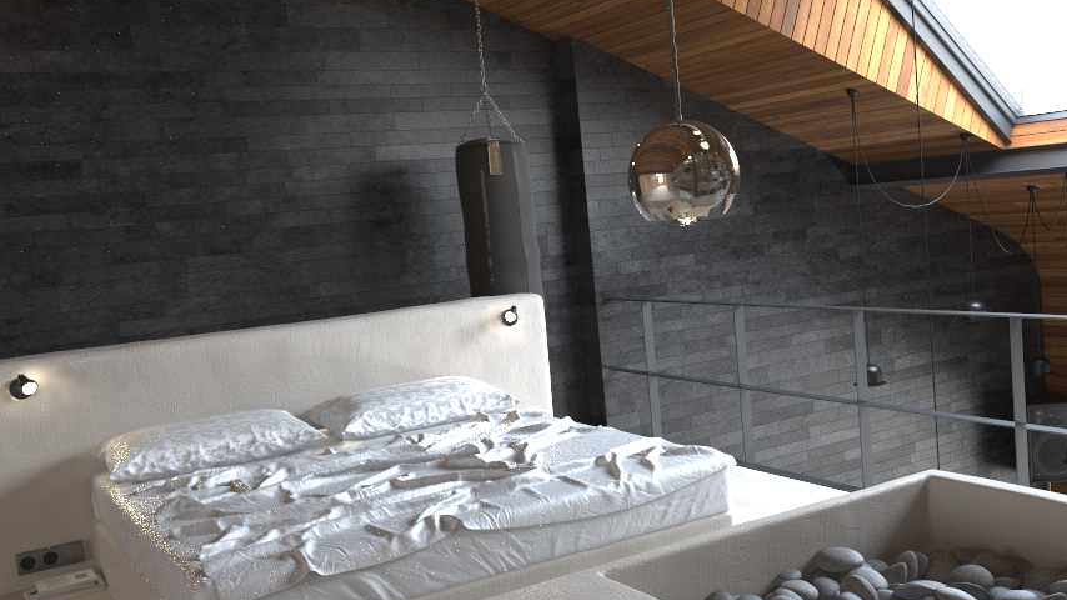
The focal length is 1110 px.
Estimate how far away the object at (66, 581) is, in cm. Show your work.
Edge pixels: (36, 590), (97, 575)
Physical span ≈ 24.4 cm
Span in pixels = √((97 - 36)² + (590 - 575)²) = 63 px
Depth = focal length · physical span / span in pixels = 1110 · 24.4 / 63 = 429.9 cm
